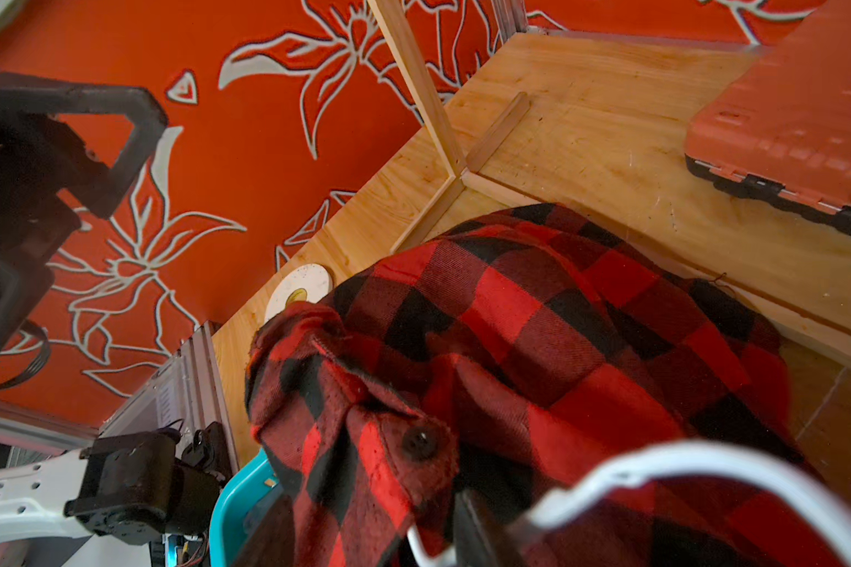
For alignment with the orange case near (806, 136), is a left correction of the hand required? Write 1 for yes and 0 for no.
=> 0
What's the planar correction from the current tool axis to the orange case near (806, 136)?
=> right by 0.302 m and up by 0.068 m
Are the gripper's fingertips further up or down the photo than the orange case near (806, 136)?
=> down
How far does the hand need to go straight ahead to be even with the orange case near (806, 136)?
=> approximately 0.224 m
